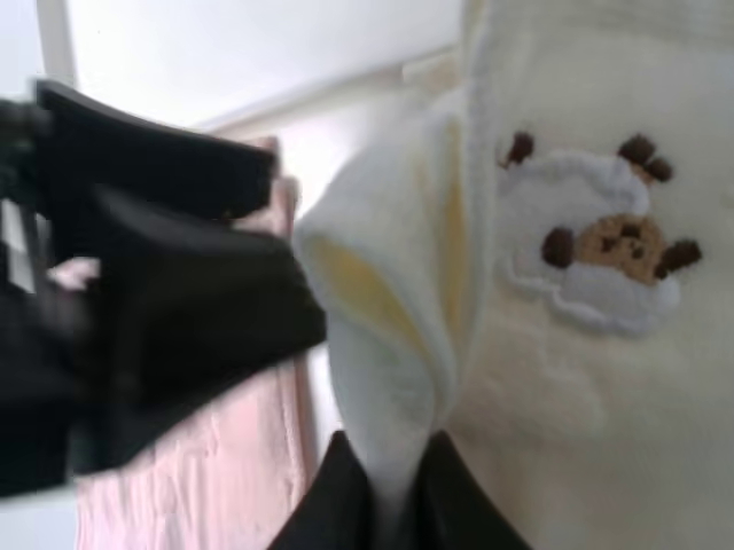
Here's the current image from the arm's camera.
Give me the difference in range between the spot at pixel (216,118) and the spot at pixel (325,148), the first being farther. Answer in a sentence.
Measured from the camera, the spot at pixel (216,118) sits behind the spot at pixel (325,148) by 4.9 centimeters.

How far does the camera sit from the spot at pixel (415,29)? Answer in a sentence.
The distance between the lens and the spot at pixel (415,29) is 20.2 centimeters.

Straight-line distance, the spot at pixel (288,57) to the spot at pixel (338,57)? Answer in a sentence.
The real-world distance between the spot at pixel (288,57) and the spot at pixel (338,57) is approximately 2.7 centimeters.

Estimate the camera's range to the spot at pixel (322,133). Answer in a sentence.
From where the picture was taken, the spot at pixel (322,133) is about 23.5 centimeters away.

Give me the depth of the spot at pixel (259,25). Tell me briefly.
The spot at pixel (259,25) sits 25.6 centimeters from the camera.

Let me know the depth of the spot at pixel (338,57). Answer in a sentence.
The spot at pixel (338,57) is at a depth of 22.9 centimeters.

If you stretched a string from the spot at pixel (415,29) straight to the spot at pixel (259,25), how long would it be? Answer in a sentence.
The 3D distance between the spot at pixel (415,29) and the spot at pixel (259,25) comes to 7.8 centimeters.

